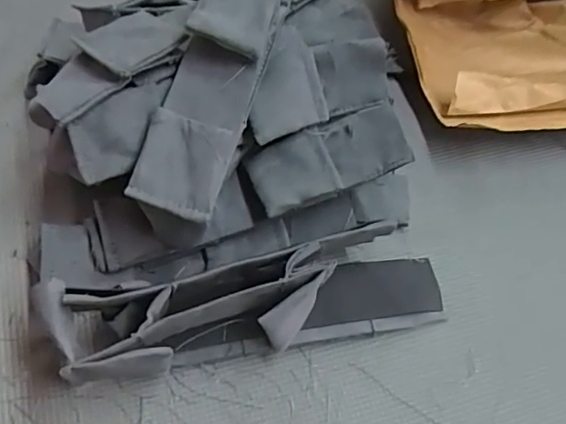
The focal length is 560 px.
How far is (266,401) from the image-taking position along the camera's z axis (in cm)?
32.1

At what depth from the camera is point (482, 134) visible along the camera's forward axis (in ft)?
1.421

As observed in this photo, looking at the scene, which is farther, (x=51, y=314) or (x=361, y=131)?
(x=361, y=131)

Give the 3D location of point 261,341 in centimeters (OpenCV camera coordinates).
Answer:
(-1.2, 7.6, 32.6)

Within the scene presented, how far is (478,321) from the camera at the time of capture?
361 mm

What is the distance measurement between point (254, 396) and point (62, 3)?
0.332 meters

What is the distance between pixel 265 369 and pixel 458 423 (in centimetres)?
11.7

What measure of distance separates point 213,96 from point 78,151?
7.9cm

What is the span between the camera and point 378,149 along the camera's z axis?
1.131ft

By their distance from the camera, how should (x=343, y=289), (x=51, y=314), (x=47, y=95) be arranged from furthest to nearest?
(x=343, y=289) > (x=47, y=95) > (x=51, y=314)

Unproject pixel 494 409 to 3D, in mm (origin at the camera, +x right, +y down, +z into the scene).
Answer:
(126, 118, 331)

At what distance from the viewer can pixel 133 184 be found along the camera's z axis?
0.296 metres

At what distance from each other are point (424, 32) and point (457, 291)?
22.9 cm

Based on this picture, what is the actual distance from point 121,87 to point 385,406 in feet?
0.771

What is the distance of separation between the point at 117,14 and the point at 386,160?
7.30 inches

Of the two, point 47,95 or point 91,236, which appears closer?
point 47,95

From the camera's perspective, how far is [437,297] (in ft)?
1.183

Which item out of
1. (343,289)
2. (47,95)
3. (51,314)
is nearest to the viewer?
(51,314)

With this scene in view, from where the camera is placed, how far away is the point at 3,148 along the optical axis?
1.357 feet

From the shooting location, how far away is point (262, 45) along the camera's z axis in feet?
1.031

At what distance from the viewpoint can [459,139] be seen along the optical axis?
0.433 metres

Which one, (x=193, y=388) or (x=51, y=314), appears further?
(x=193, y=388)

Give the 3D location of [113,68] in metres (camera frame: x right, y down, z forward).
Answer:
(-0.091, -0.077, 0.303)
